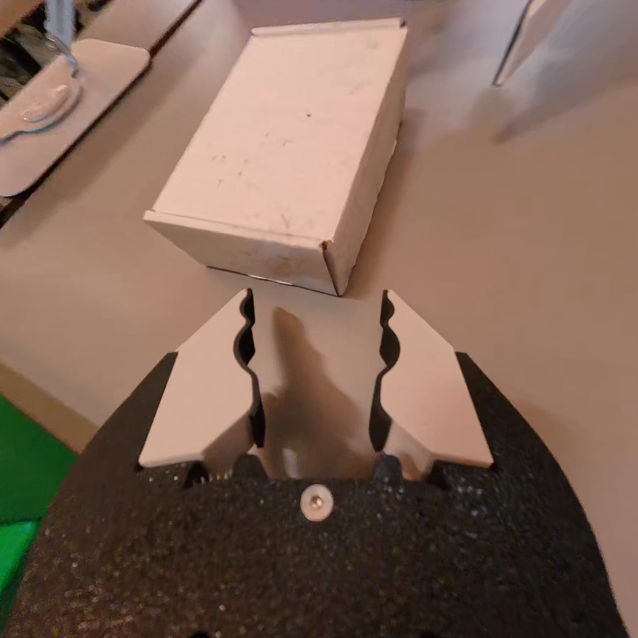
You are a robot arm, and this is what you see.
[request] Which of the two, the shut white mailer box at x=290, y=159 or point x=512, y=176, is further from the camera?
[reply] Point x=512, y=176
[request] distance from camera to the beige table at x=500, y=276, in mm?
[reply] 151 mm
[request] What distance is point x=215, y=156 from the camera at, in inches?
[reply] 5.9 in
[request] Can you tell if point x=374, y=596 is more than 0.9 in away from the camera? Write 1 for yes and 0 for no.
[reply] 1
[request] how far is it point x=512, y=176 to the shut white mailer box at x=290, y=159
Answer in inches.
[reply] 5.6 in
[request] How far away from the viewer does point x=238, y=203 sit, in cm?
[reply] 13.6 cm
